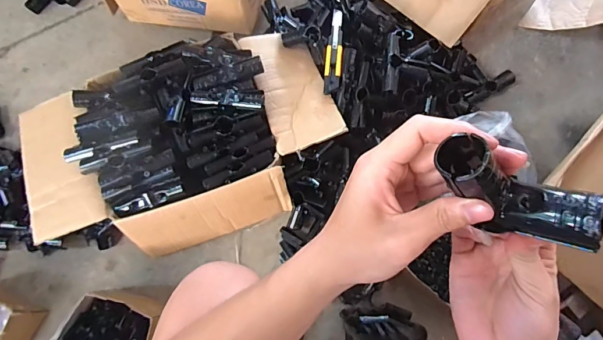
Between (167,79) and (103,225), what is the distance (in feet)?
1.07

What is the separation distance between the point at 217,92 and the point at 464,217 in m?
0.55

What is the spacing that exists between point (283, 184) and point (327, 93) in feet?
0.64

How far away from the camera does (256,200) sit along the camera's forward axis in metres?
0.74

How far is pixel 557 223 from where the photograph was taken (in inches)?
8.61

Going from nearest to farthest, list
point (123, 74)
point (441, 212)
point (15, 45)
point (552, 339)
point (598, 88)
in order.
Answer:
point (441, 212) < point (552, 339) < point (123, 74) < point (598, 88) < point (15, 45)

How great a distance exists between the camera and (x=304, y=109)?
0.74 metres

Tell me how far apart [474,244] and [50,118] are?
0.74 metres

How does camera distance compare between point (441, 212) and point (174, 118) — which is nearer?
point (441, 212)

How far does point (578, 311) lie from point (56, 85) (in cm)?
119.4

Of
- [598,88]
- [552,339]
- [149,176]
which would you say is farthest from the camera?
[598,88]

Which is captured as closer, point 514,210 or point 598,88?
point 514,210

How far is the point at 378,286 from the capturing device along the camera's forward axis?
741 mm

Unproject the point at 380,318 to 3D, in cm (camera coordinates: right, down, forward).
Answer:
(14.6, 26.8, 70.4)

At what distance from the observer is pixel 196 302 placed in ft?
1.22

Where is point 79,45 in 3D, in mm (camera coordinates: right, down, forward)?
(-523, -296, 928)

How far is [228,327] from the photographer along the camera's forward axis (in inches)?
11.54

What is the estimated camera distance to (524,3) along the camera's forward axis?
944 millimetres

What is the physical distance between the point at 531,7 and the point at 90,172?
3.508 feet

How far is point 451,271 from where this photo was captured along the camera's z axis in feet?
1.05

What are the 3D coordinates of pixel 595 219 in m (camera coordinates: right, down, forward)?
(0.164, 0.027, 0.205)

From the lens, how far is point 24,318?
71.9 centimetres
